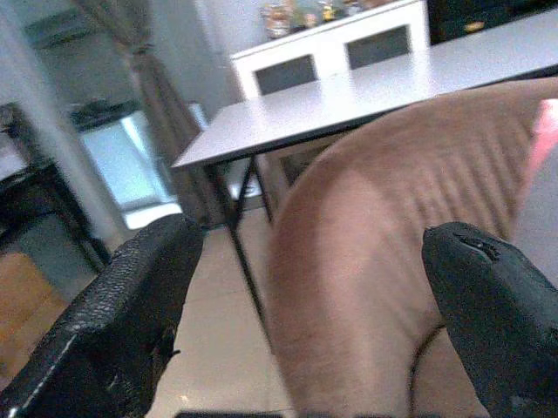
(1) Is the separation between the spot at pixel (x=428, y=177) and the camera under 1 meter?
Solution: yes
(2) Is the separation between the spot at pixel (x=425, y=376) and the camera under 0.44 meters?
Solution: no
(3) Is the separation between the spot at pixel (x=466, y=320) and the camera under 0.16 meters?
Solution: yes
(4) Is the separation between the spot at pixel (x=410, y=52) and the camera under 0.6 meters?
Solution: no
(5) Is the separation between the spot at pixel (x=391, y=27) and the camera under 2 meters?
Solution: yes
